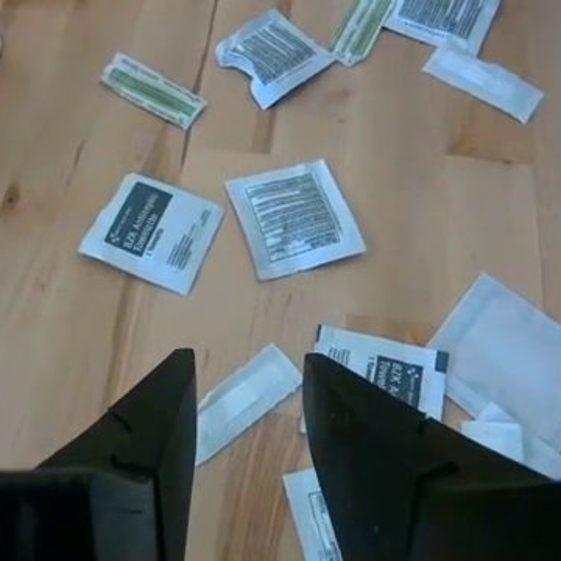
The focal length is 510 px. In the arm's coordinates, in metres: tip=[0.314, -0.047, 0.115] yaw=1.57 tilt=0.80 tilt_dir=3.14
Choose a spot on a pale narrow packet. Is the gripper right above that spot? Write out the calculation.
Pale narrow packet: at (242, 399)
Going straight down, the gripper lands at: (233, 445)
Gap right in the picture ≈ 0.004 m
Gap up in the picture ≈ 0.019 m
Picture right, in the arm's axes = (cos(yaw), sin(yaw)) = (cos(1.57), sin(1.57)) = (0.001, 1.000)
Picture up, in the arm's axes = (-sin(yaw), cos(yaw)) = (-1.000, 0.001)
Move = gap right * picture right + gap up * picture up = 0.004 * (0.001, 1.000) + 0.019 * (-1.000, 0.001) = (-0.019, 0.004) m
Target = tip + move = (0.314, -0.047) + (-0.019, 0.004) = (0.295, -0.043) m
Distance to move = sqrt((-0.019)^2 + 0.004^2) = 0.019 m
Lined up (within 0.02 m)? 0.019 < 0.02, so yes
